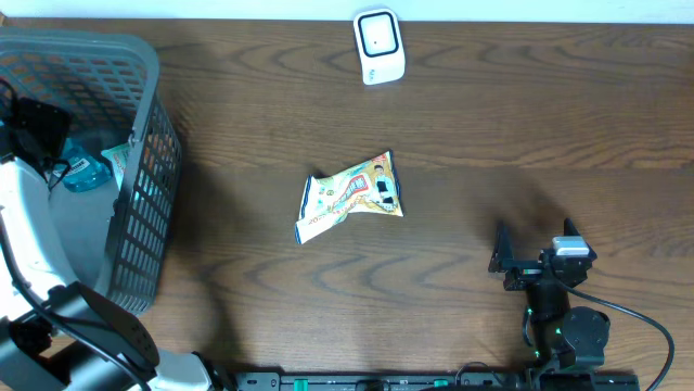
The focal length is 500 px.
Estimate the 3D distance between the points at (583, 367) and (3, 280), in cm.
63.3
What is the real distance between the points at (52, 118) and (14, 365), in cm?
41.2
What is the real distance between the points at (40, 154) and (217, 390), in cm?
38.1
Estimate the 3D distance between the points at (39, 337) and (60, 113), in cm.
38.0
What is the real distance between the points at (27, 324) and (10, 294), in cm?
3.1
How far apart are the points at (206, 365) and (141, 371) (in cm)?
25.9
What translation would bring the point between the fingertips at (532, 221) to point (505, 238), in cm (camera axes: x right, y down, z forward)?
-5.3, 2.4, -3.4
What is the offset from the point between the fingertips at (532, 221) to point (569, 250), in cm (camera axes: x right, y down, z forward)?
5.4, 4.4, -0.6
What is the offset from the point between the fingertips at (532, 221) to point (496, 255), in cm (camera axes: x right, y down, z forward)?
-5.9, 5.3, -0.6
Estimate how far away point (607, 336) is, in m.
0.592
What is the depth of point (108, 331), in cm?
42.9
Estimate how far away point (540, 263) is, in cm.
69.9
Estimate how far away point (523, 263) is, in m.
0.699
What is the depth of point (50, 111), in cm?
69.7
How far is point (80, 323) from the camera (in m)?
0.414
